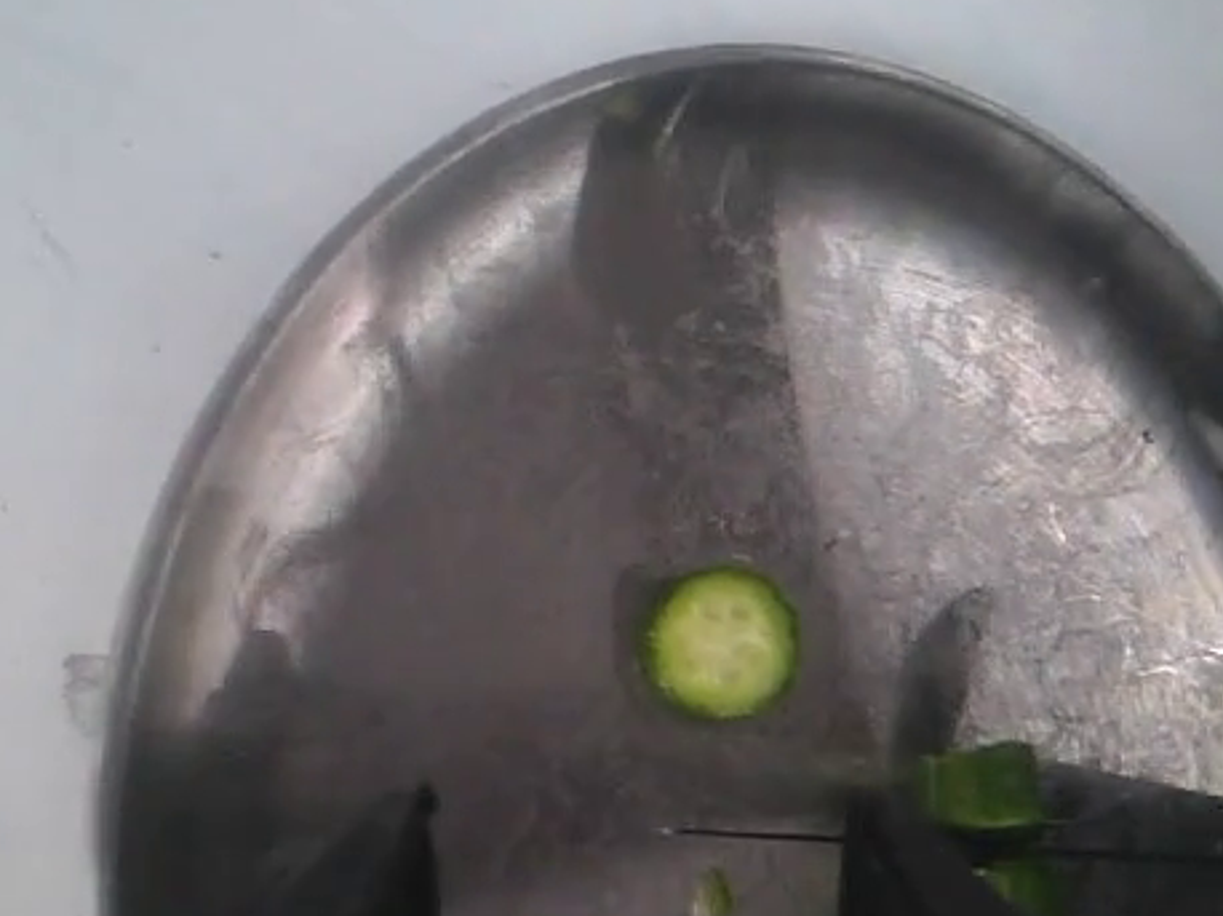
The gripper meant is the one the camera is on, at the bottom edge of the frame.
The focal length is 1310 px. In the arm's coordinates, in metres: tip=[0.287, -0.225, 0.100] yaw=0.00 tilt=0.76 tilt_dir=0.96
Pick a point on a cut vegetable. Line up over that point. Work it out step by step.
Cut vegetable: pixel (722, 631)
Spot straight below the gripper: (389, 878)
Error right in the picture ≈ 0.043 m
Error up in the picture ≈ 0.036 m
Picture right, in the arm's axes = (cos(yaw), sin(yaw)) = (cos(0.00), sin(0.00)) = (1.000, 0.000)
Picture up, in the arm's axes = (-sin(yaw), cos(yaw)) = (0.000, 1.000)
Move = error right × picture right + error up × picture up = 0.043 × (1.000, 0.000) + 0.036 × (0.000, 1.000) = (0.043, 0.036) m
New position = tip + move = (0.287, -0.225) + (0.043, 0.036) = (0.330, -0.189) m
Distance to move = √(0.043² + 0.036²) = 0.056 m
Already lined up (within 0.02 m)? 0.056 ≥ 0.02, so no
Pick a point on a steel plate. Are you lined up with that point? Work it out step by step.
Steel plate: pixel (786, 311)
Spot straight below the gripper: (389, 878)
Error right in the picture ≈ 0.066 m
Error up in the picture ≈ 0.097 m
Picture right, in the arm's axes = (cos(yaw), sin(yaw)) = (cos(0.00), sin(0.00)) = (1.000, 0.000)
Picture up, in the arm's axes = (-sin(yaw), cos(yaw)) = (0.000, 1.000)
Move = error right × picture right + error up × picture up = 0.066 × (1.000, 0.000) + 0.097 × (0.000, 1.000) = (0.066, 0.097) m
New position = tip + move = (0.287, -0.225) + (0.066, 0.097) = (0.353, -0.128) m
Distance to move = √(0.066² + 0.097²) = 0.117 m
Lined up (within 0.02 m)? 0.117 ≥ 0.02, so no
